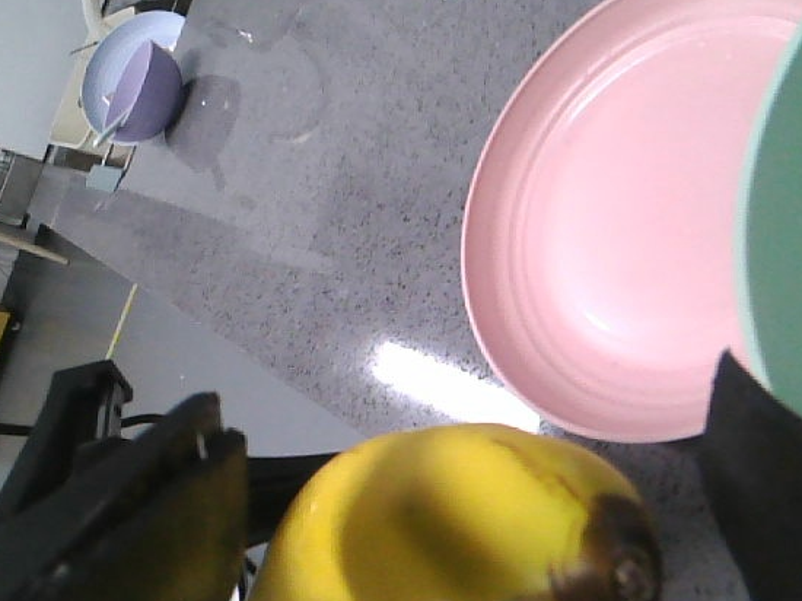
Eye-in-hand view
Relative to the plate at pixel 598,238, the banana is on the left in the image.
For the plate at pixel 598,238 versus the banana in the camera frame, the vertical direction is up.
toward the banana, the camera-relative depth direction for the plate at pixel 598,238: closer
